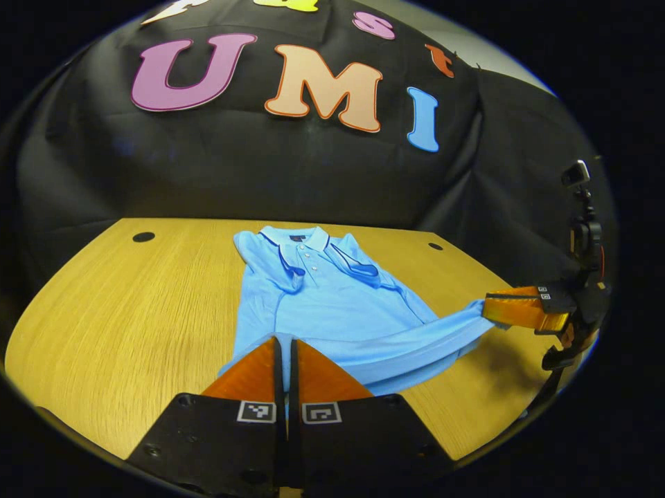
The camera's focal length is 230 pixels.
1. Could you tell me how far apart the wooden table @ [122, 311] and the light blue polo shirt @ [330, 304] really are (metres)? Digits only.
0.297
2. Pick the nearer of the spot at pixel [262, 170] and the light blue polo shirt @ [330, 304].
light blue polo shirt @ [330, 304]
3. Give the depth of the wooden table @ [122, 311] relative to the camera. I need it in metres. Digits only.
0.180
